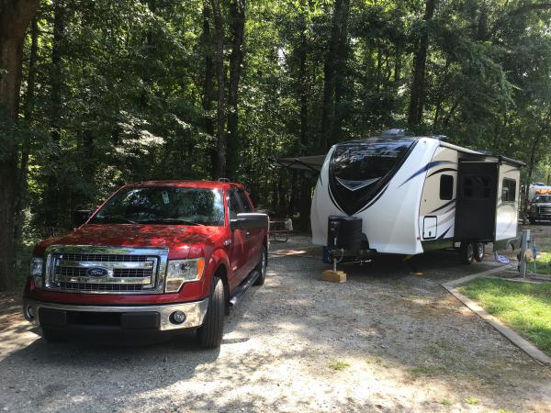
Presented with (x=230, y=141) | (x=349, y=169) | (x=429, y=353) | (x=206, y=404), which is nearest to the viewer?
(x=206, y=404)

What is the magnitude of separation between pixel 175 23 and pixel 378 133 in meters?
7.61

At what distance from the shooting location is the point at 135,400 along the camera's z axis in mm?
3826

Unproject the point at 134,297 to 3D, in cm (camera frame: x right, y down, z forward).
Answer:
(-132, 86, 428)

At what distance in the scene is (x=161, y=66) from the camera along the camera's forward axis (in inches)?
467

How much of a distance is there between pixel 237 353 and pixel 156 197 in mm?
2308

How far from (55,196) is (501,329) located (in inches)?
444

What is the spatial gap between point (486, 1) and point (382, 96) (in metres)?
6.55

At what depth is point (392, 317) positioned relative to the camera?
21.6ft

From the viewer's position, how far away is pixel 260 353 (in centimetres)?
498

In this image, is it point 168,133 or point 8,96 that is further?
point 168,133

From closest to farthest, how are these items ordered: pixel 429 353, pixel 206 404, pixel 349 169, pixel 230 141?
pixel 206 404 < pixel 429 353 < pixel 349 169 < pixel 230 141

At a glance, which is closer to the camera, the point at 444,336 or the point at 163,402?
the point at 163,402

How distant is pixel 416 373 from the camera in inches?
180

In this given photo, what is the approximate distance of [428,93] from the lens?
18906mm

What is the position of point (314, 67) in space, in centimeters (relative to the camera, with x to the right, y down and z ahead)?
(186, -663, 2172)

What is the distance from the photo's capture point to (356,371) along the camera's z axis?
4.56 metres

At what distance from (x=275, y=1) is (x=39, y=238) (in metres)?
9.85

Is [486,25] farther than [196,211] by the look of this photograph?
Yes

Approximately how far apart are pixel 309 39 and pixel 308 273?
13512mm

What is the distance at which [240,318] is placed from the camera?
633 cm

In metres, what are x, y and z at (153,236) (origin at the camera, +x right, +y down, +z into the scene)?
(-1.28, 0.31, 4.79)

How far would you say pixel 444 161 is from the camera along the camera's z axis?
1000 centimetres
